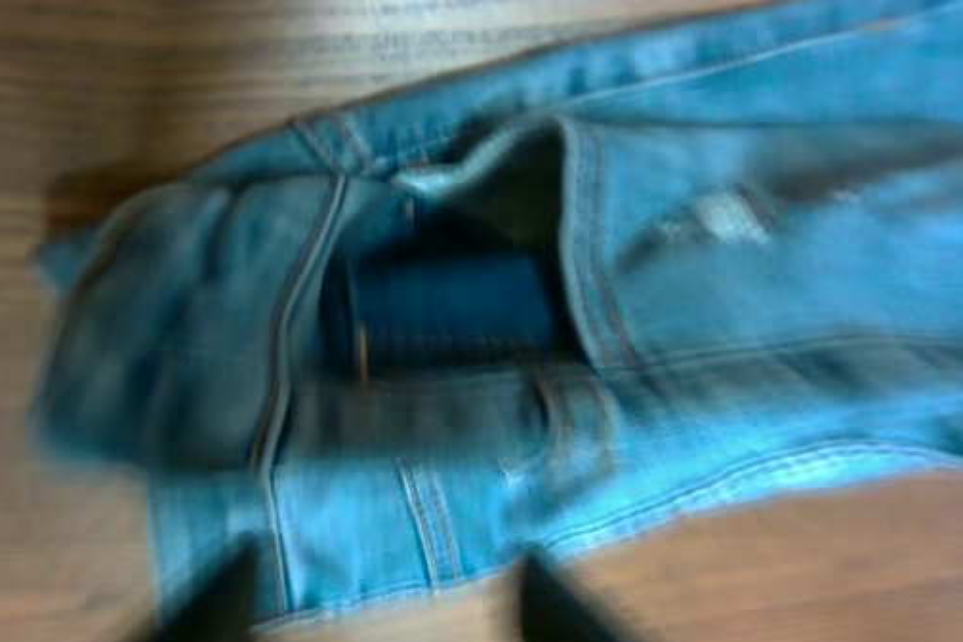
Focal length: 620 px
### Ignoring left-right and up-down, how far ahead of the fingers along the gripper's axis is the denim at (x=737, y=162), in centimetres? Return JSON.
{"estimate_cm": 12.8}

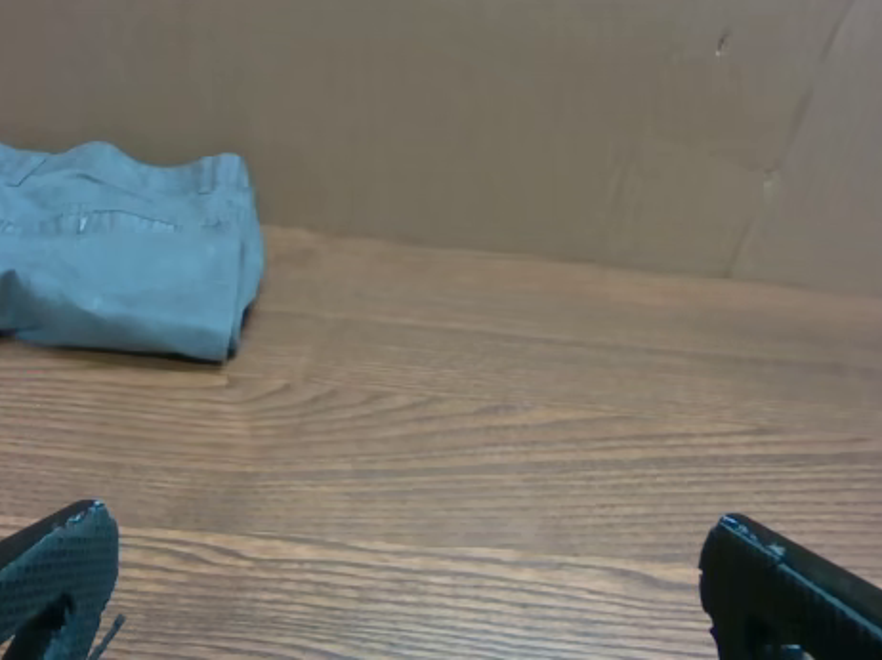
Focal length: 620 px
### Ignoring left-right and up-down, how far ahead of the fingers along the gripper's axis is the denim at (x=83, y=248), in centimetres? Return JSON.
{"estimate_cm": 33.0}

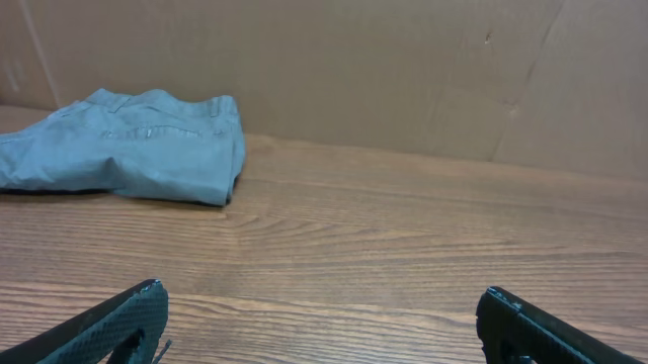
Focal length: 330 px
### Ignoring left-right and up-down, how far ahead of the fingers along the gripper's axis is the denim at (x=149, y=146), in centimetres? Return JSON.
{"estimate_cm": 33.0}

